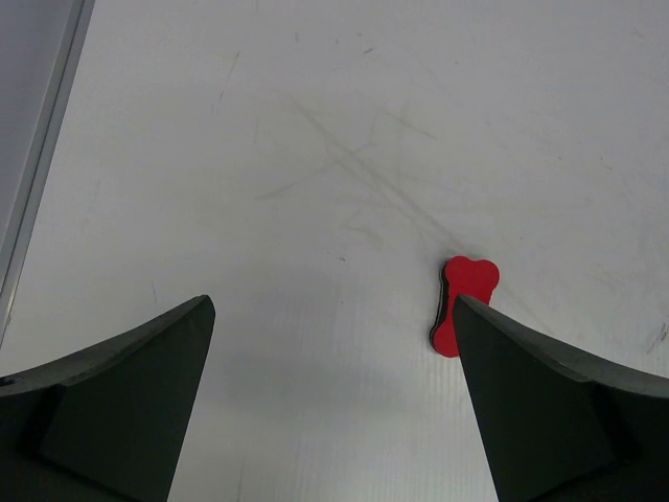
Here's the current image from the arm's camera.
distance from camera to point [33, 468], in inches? Maybe 2.5 inches.
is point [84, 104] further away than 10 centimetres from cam yes
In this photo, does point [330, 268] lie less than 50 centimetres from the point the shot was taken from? yes
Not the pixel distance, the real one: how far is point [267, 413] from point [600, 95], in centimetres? Around 36.0 centimetres.
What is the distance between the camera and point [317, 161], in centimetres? 33.1 centimetres or so.
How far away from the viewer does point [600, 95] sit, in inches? About 12.8 inches.
